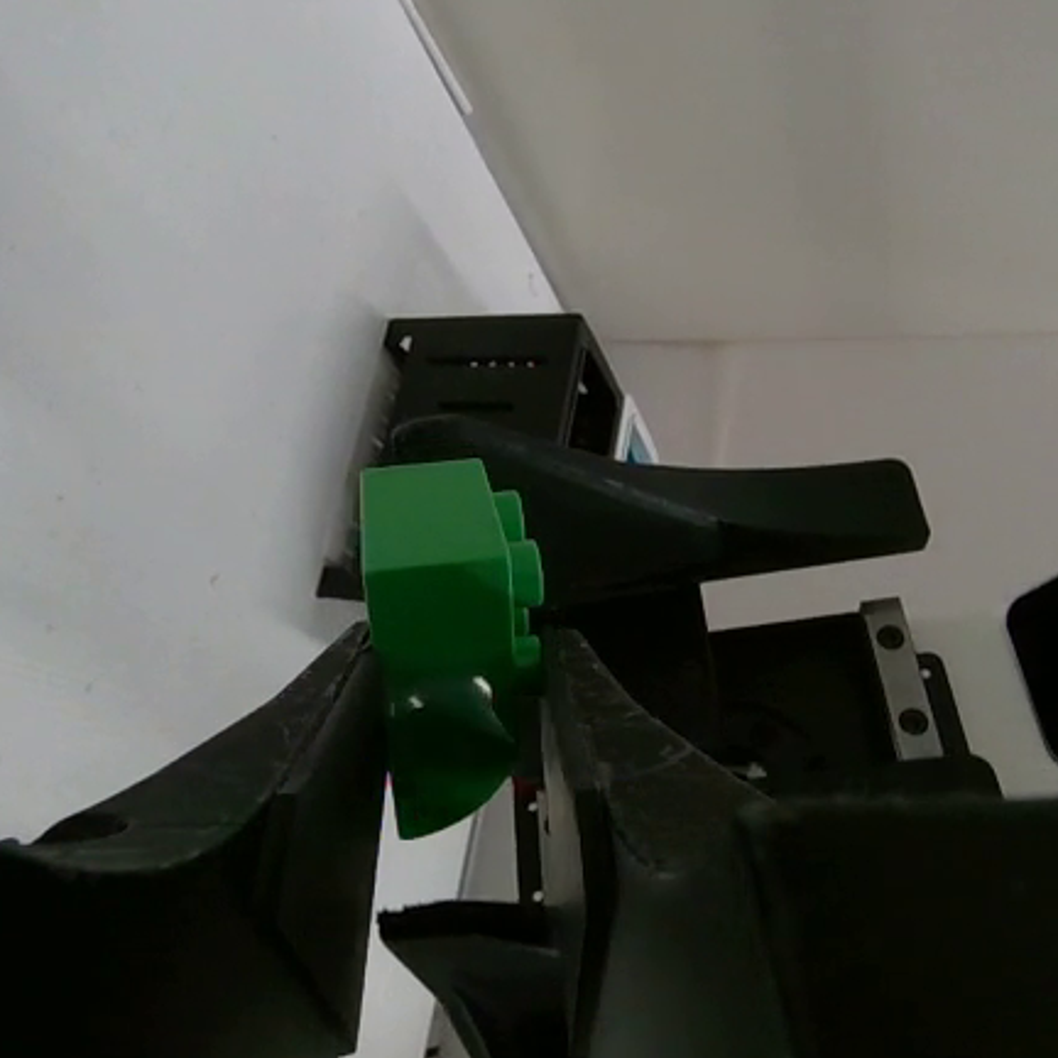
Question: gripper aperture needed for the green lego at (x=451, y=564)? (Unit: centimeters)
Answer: approximately 2.2 centimeters

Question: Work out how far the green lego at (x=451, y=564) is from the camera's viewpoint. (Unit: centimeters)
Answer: approximately 12.6 centimeters

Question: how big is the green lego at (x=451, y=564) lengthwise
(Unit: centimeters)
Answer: approximately 5.1 centimeters

